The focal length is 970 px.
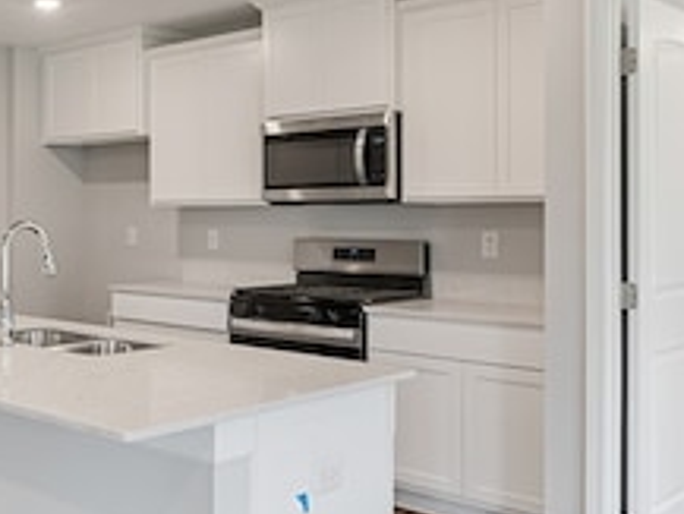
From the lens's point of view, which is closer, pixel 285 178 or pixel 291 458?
pixel 291 458

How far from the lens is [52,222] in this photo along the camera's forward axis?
6133mm

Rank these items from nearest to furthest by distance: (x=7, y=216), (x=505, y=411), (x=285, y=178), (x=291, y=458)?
(x=291, y=458)
(x=505, y=411)
(x=285, y=178)
(x=7, y=216)

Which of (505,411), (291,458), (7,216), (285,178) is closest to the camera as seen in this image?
(291,458)

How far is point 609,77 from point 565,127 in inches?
8.1

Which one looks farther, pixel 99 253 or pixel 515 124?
pixel 99 253

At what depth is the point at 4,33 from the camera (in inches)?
216

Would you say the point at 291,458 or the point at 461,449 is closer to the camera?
the point at 291,458

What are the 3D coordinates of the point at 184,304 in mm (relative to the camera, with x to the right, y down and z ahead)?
(-830, 250, 5076)

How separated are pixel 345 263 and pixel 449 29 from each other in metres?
1.33

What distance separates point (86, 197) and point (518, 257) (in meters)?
2.99

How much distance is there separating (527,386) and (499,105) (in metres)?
1.15

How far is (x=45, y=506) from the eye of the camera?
2475 mm

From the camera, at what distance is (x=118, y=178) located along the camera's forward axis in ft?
20.4

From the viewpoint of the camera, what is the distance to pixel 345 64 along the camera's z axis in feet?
15.2

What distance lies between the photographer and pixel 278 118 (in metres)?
4.85

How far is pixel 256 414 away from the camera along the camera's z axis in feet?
7.17

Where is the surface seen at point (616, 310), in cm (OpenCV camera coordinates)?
(84, 17, 349)

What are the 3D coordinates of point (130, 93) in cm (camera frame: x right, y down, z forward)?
(-122, -96, 552)

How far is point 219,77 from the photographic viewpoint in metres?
5.18

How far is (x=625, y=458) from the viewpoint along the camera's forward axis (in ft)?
11.7

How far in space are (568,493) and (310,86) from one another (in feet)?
7.11

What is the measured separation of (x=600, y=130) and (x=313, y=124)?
5.43 ft
